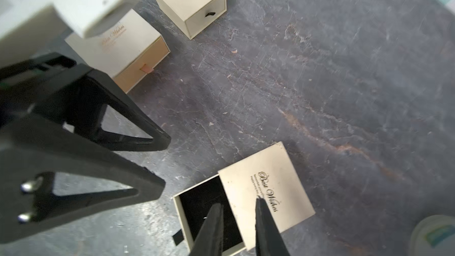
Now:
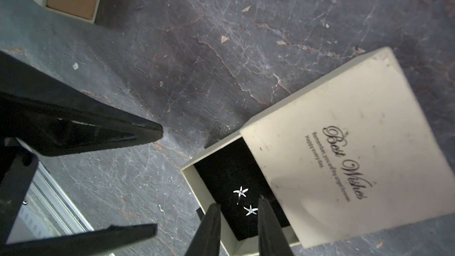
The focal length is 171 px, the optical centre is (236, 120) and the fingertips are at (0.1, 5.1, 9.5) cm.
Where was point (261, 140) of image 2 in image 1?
[229, 177]
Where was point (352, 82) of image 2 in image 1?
[269, 153]
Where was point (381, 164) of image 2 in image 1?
[282, 191]
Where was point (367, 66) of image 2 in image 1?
[274, 147]
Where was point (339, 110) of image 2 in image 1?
[265, 164]
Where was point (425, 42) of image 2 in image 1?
[298, 143]
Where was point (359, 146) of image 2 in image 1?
[273, 182]
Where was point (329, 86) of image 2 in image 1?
[261, 153]
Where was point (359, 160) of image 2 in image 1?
[273, 190]
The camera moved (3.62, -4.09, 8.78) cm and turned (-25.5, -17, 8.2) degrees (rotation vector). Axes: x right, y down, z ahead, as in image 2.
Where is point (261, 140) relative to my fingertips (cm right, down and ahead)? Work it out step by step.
Match in image 1: (229, 177)
Lens distortion: small, but non-square pixels can throw off triangulation
Depth ≈ 9.8 cm
Right of the camera = (x - centre x) · depth / focal length = (261 - 236) · 9.8 / 171 = 1.4 cm
Down from the camera = (y - centre y) · depth / focal length = (140 - 120) · 9.8 / 171 = 1.1 cm
Offset = (right, down, depth) - fingertips = (1.4, 1.1, 9.8) - (0.1, 5.1, 9.5) = (1.3, -4.0, 0.3) cm
Would the fingertips close on that exact spot? no
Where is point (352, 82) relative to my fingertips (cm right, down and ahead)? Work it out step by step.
Match in image 1: (269, 153)
Lens distortion: small
Corrected for the turn = (269, 153) rotated by (25.5, 17, -8.2) degrees = (328, 65)
Shift in x = 328 - 352 = -24 px
Pixels from centre = 328 - 236 = 92 px
Depth = (focal length · move right - pixels from centre · move ahead) / shift = (171 · 3.62 - 92 · 8.78) / (-24) = (619.02 - 807.76) / (-24) = -188.74 / (-24) = 7.9 cm
Right of the camera ≈ 5.4 cm
Down from the camera ≈ -1.6 cm
Offset = (right, down, depth) - fingertips = (5.4, -1.6, 7.9) - (0.1, 5.1, 9.5) = (5.3, -6.7, -1.6) cm
Would the fingertips close on that exact spot? no
